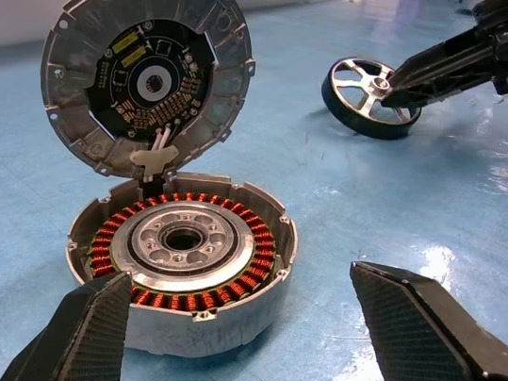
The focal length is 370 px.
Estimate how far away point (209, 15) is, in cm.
14.2
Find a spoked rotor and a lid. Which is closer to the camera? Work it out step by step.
Spoked rotor: pixel (355, 85), depth ≈ 30.5 cm
Lid: pixel (146, 77), depth ≈ 15.0 cm
Depths: 15.0 < 30.5
Answer: lid
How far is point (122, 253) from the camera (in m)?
0.146
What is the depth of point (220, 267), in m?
0.139
